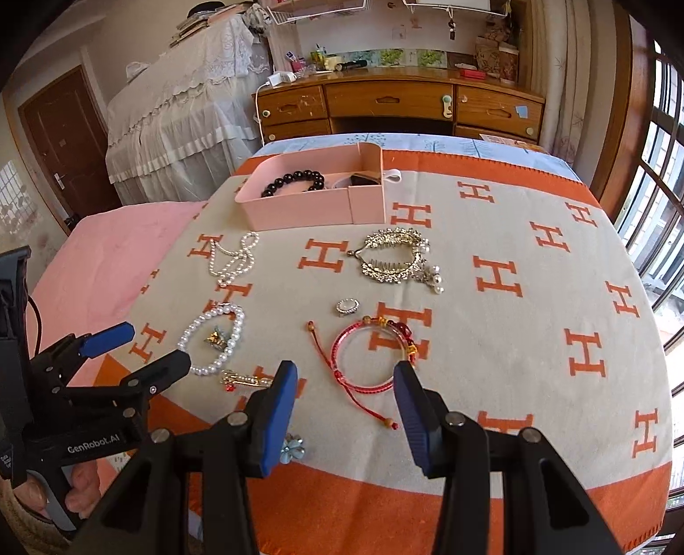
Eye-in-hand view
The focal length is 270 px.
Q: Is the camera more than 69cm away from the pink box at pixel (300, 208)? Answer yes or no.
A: no
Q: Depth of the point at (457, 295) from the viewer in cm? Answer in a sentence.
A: From the lens, the point at (457, 295) is about 21.7cm away.
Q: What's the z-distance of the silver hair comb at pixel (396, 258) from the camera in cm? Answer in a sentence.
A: The silver hair comb at pixel (396, 258) sits 25.4cm from the camera.
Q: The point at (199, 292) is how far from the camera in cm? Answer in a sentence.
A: The estimated depth of the point at (199, 292) from the camera is 27.1cm.
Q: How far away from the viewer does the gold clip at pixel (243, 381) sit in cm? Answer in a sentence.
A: In camera coordinates, the gold clip at pixel (243, 381) has a depth of 19.5cm.
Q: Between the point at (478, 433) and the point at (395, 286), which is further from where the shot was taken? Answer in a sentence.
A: Of the point at (395, 286) and the point at (478, 433), the one farther from the camera is the point at (395, 286).
